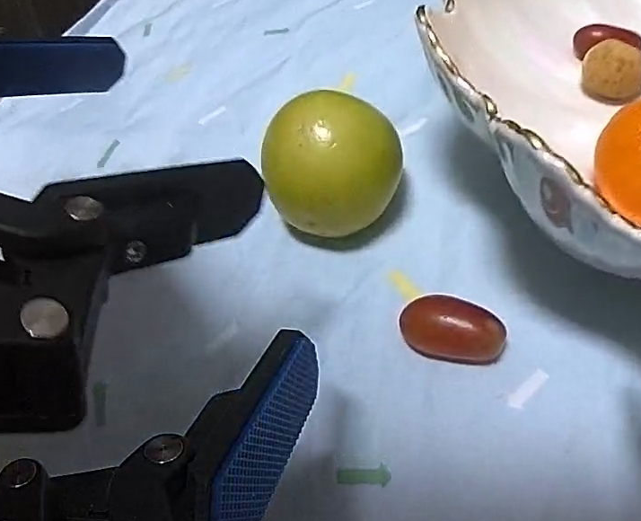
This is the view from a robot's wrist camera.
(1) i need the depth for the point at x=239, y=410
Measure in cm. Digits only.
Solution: 9.7
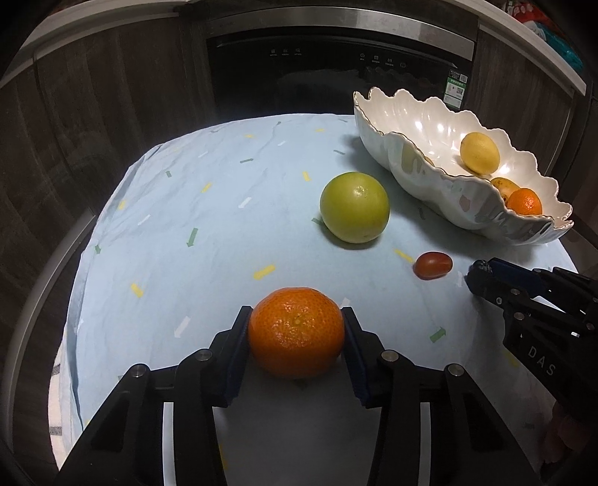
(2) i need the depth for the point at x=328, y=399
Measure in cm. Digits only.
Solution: 9.9
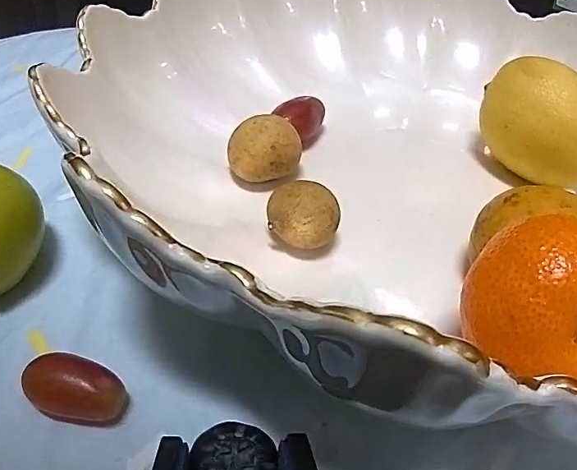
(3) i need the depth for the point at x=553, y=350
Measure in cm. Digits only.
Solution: 9.8
